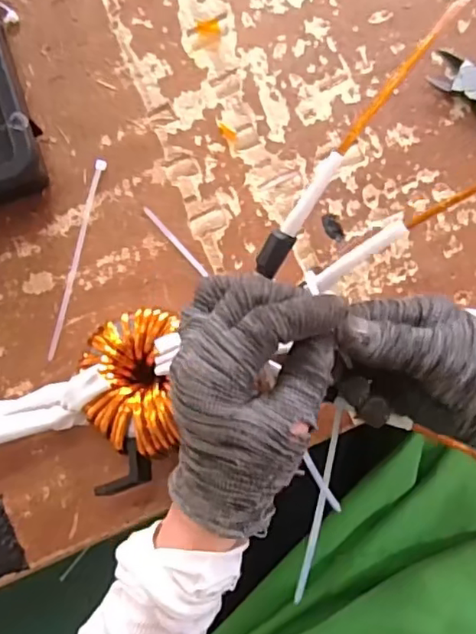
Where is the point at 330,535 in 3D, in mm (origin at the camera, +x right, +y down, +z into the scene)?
(76, 177, 460)

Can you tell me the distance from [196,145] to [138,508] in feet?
0.846

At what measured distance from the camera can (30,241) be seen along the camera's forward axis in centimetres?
43.0

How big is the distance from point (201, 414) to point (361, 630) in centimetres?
25.1

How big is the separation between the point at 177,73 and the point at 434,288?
0.791ft

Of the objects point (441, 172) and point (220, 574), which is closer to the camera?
point (220, 574)

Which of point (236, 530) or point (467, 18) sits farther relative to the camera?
point (467, 18)

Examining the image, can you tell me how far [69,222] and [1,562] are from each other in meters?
0.242

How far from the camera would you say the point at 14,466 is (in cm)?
41.2

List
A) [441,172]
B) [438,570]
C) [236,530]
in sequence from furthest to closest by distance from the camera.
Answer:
[438,570] > [441,172] > [236,530]

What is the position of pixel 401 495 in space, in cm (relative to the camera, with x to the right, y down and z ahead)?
(13.7, 15.0, 47.4)

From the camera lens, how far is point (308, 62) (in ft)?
1.367

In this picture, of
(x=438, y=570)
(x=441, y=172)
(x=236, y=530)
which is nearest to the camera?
(x=236, y=530)

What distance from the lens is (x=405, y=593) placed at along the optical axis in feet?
1.392

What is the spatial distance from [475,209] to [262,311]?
0.201m

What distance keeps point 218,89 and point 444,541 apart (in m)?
0.393

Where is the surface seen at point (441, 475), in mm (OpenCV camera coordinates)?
(177, 138, 491)

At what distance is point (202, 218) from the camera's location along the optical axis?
41.5cm

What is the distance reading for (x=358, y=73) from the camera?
41.1cm

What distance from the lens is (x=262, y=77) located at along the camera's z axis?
1.380 ft

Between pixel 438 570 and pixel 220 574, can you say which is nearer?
pixel 220 574

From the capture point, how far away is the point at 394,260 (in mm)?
394

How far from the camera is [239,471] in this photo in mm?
275
